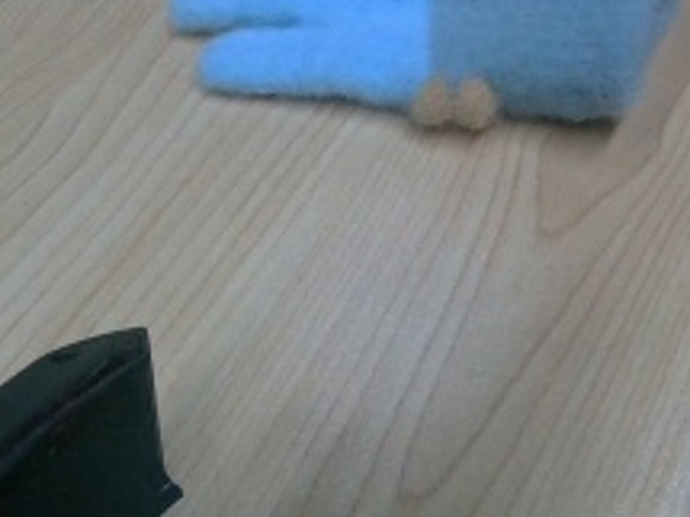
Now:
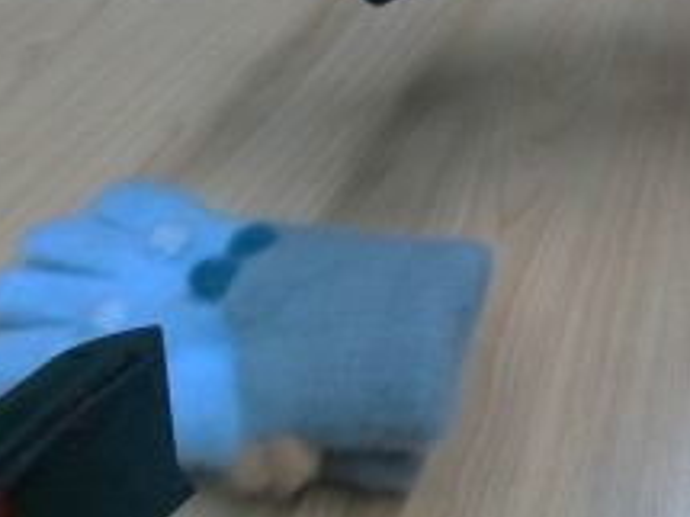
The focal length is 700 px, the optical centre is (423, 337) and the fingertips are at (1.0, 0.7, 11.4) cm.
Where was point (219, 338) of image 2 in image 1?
out of view
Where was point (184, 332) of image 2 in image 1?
out of view
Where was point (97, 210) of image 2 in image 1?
out of view
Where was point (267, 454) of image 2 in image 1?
[453, 95]
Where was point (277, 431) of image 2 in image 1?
[464, 76]
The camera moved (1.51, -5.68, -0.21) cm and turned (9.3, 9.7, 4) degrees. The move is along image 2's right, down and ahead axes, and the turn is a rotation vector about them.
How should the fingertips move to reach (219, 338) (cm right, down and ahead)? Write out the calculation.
Same point in image 1: out of view, so can't triangulate
Estimated depth ≈ 17.0 cm
Right of the camera = (x − centre x) × depth / focal length = (219 − 423) × 17.0 / 700 = -5.0 cm
Down from the camera = (y − centre y) × depth / focal length = (338 − 337) × 17.0 / 700 = 0.0 cm
Offset = (right, down, depth) − fingertips = (-5.0, 0.0, 17.0) − (1.0, 0.7, 11.4) = (-6.0, -0.7, 5.6) cm
If I closed now, would that point be between the fingertips? no
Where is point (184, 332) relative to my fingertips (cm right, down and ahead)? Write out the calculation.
Same point in image 1: out of view, so can't triangulate
Estimated depth ≈ 17.3 cm
Right of the camera = (x − centre x) × depth / focal length = (184 − 423) × 17.3 / 700 = -5.9 cm
Down from the camera = (y − centre y) × depth / focal length = (332 − 337) × 17.3 / 700 = -0.1 cm
Offset = (right, down, depth) − fingertips = (-5.9, -0.1, 17.3) − (1.0, 0.7, 11.4) = (-6.9, -0.8, 5.9) cm
If I closed now, would that point be between the fingertips? no
